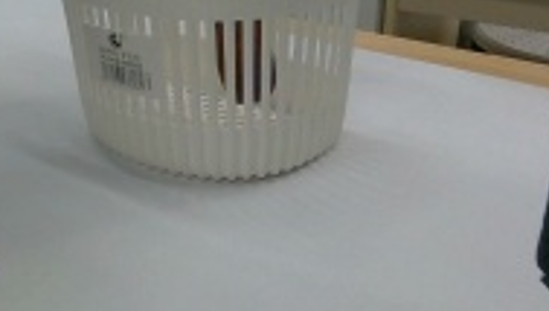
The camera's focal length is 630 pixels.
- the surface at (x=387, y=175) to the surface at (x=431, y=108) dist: 8.5 cm.
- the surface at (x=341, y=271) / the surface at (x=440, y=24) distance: 152.4 cm.
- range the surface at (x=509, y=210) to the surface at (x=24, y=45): 36.8 cm.
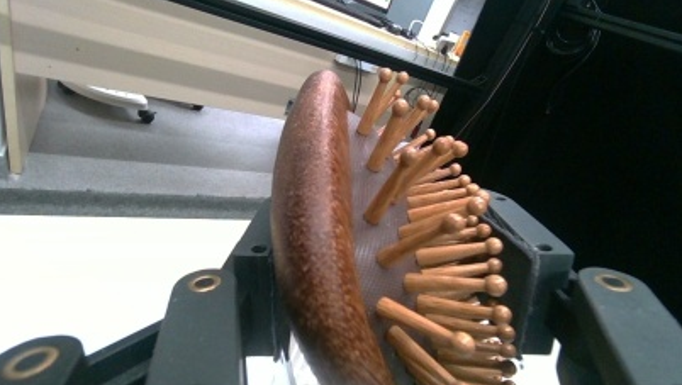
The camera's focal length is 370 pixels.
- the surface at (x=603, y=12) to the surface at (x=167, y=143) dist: 164.7 cm.
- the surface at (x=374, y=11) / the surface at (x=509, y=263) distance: 168.6 cm.
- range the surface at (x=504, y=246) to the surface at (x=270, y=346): 5.7 cm.
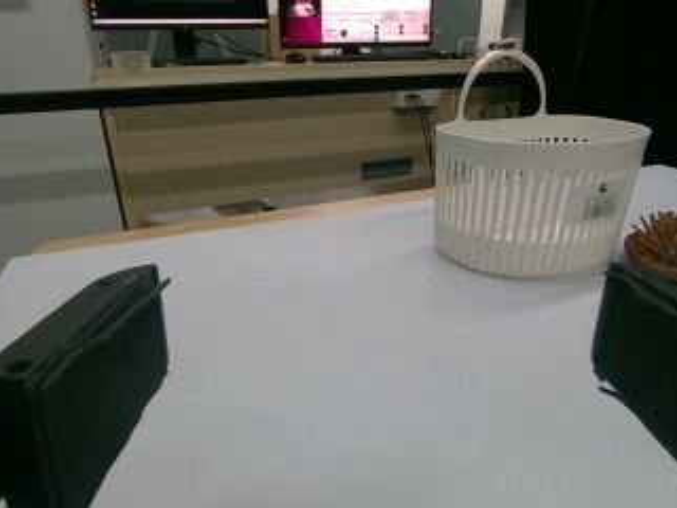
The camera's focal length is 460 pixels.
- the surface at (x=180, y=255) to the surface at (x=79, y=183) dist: 109.2 cm.
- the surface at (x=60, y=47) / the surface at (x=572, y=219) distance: 130.4 cm.
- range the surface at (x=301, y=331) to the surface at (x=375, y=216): 22.4 cm.
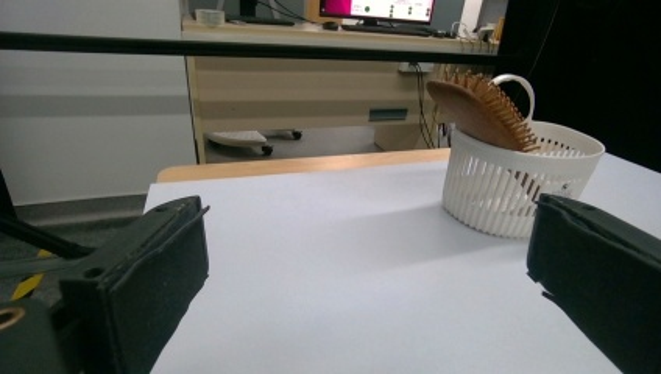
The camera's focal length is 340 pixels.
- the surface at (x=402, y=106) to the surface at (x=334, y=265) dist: 149.4 cm.
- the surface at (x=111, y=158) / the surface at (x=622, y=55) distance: 201.7 cm.
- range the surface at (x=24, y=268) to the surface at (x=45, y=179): 40.0 cm.
